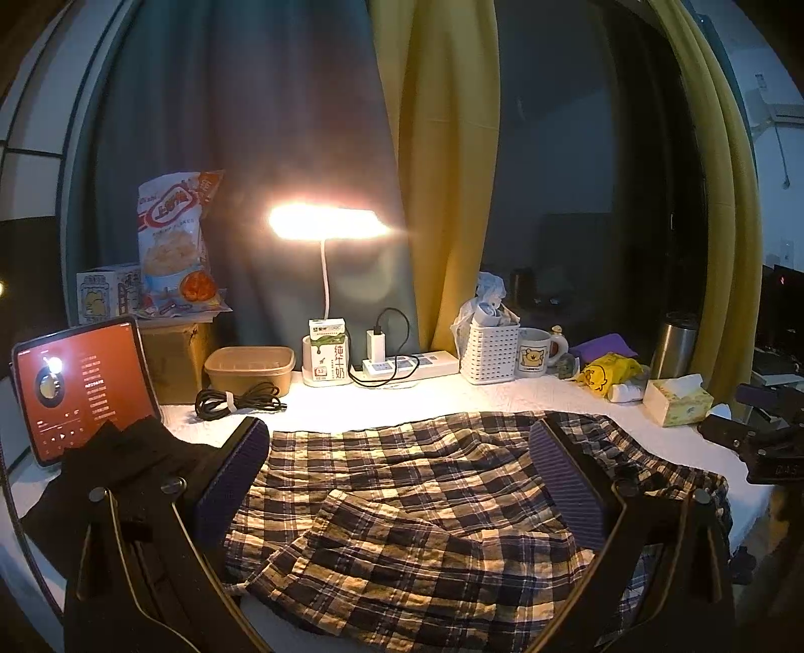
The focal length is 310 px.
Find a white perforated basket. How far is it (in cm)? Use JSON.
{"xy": [492, 347], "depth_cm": 54.7}
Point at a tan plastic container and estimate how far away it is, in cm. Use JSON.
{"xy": [235, 370], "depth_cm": 45.8}
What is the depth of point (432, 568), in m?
0.18
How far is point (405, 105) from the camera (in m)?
0.46
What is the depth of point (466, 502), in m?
0.29
